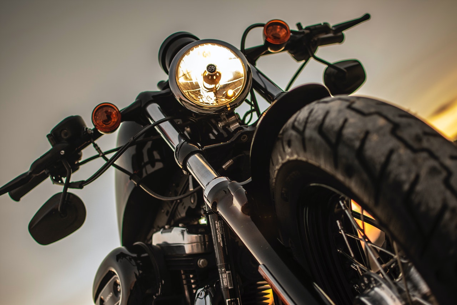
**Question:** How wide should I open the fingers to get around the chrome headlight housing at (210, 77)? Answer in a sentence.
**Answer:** I'd say 6.0 inches.

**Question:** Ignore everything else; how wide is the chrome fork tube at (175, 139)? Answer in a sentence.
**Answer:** I'd estimate 1.3 inches.

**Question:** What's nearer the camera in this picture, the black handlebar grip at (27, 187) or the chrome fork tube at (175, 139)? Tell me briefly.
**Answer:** the chrome fork tube

